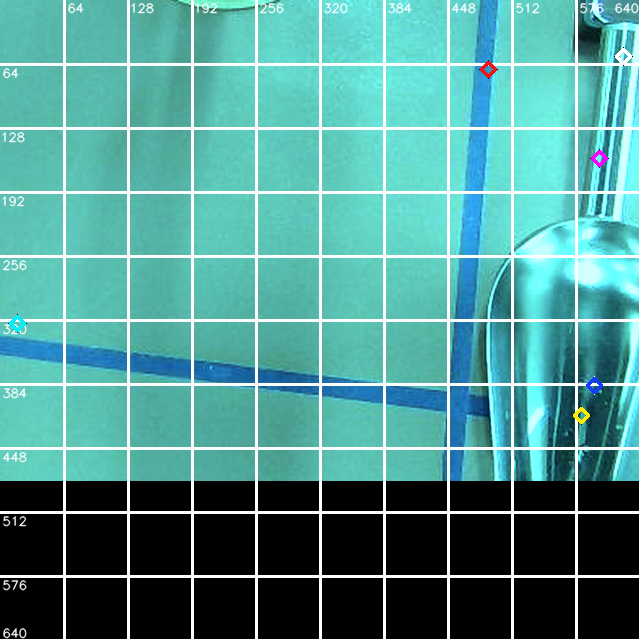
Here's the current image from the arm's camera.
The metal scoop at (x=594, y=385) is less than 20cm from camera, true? no
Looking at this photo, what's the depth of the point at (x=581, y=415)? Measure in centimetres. 36.3cm
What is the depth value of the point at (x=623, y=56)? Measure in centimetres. 35.5cm
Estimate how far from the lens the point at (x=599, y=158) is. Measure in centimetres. 36.0cm
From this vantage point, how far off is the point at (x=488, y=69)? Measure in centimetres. 41.4cm
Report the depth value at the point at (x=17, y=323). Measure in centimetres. 39.5cm
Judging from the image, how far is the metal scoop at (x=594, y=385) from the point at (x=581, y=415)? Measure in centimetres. 1.5cm
